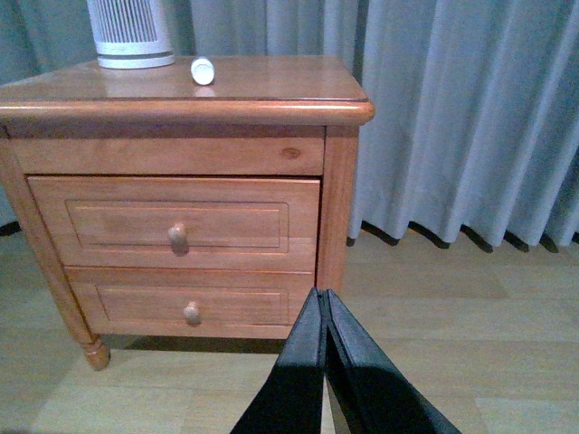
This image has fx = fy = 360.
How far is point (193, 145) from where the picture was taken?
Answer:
Roughly 43.2 centimetres.
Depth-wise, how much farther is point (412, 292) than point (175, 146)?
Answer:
Roughly 44.1 centimetres.
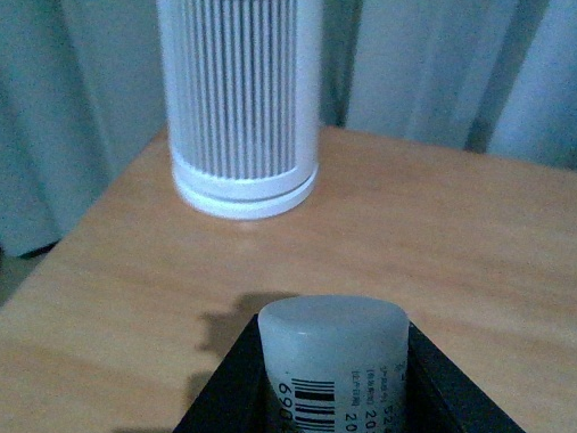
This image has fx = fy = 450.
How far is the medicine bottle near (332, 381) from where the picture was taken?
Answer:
Roughly 7.6 centimetres.
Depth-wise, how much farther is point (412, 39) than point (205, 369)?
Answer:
Roughly 17.2 centimetres.
